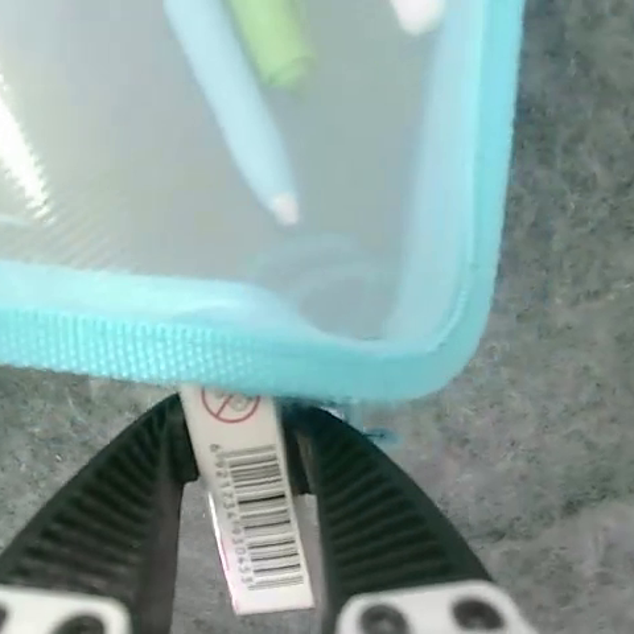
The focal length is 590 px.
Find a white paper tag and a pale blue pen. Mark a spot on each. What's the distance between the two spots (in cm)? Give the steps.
White paper tag: pixel (248, 522), depth ≈ 12.5 cm
Pale blue pen: pixel (238, 131), depth ≈ 21.8 cm
Difference across the image ≈ 11.2 cm
Depth difference = 21.8 − 12.5 = 9.3 cm
Distance = √(difference across the image² + depth difference²) = √(11.2² + 9.3²) = 14.6 cm
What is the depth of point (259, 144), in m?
0.221
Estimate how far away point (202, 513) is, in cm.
23.8
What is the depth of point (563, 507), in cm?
23.4
